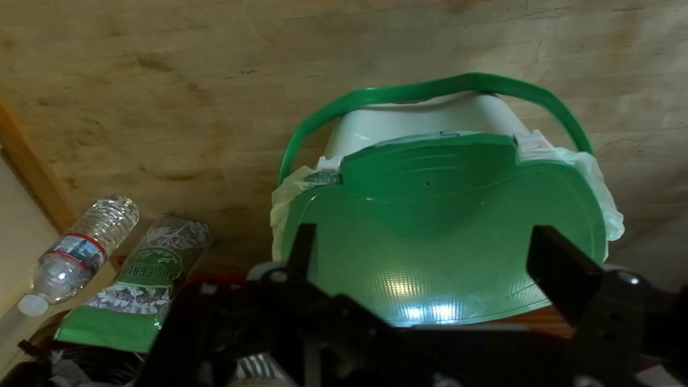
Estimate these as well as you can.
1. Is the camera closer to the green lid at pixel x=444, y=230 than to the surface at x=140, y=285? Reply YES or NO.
YES
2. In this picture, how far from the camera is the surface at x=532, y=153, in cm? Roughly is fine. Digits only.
25
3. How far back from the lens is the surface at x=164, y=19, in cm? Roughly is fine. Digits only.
45
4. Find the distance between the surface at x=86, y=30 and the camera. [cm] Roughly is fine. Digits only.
46
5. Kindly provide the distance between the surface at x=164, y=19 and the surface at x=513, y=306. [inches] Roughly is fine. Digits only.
18
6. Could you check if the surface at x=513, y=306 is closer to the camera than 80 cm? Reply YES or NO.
YES
